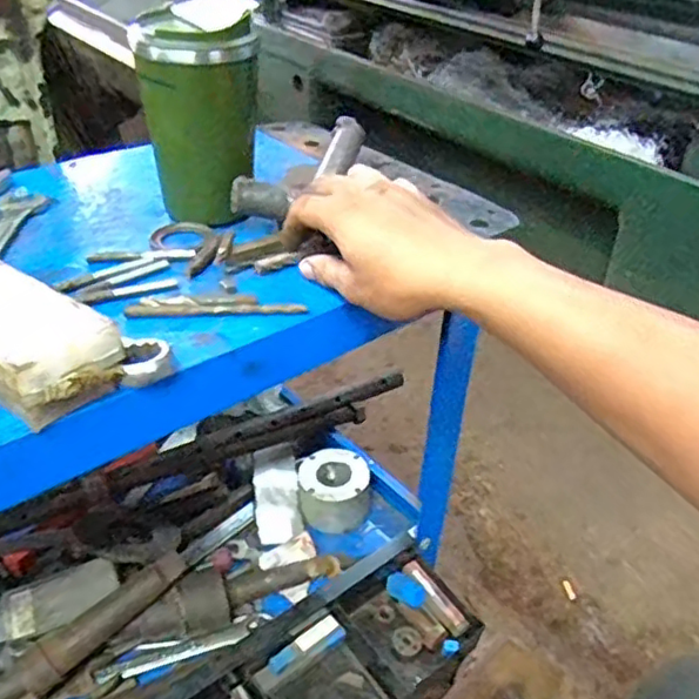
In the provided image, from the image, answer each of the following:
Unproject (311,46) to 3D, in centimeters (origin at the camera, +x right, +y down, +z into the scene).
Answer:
(-10.4, -84.1, 202.1)

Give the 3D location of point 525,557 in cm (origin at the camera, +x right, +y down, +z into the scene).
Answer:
(29.5, 34.8, 117.8)

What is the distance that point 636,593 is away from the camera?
1.13m

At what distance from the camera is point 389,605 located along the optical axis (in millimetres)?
693

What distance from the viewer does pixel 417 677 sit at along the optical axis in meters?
0.65

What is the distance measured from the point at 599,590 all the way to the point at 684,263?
0.74m

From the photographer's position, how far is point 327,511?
2.461ft

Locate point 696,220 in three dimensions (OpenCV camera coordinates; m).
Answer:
(0.675, -0.251, 1.394)

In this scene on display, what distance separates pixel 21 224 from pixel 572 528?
3.262 ft

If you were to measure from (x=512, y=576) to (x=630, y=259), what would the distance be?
84.4cm

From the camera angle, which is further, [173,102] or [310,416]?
[310,416]

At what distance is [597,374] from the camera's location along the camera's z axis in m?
0.36

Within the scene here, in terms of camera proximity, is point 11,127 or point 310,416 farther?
point 310,416

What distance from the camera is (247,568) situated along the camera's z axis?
2.285ft

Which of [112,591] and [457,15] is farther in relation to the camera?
[457,15]

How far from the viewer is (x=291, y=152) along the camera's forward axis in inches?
26.75

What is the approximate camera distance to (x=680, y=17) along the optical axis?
140.1cm

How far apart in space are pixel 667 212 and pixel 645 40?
34.4 centimetres

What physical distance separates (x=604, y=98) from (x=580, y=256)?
0.39m

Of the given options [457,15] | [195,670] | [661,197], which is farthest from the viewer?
[457,15]

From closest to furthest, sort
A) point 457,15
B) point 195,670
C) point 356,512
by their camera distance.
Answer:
1. point 195,670
2. point 356,512
3. point 457,15

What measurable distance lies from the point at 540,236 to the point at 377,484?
1232 mm

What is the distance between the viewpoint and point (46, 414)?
36.2 cm
